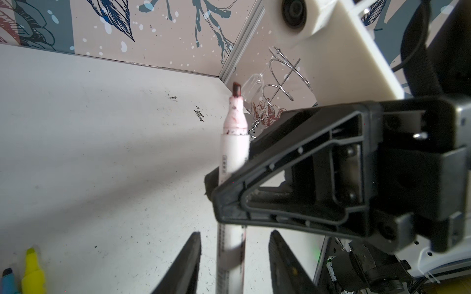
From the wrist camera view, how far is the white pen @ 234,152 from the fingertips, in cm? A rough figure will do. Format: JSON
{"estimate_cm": 5}
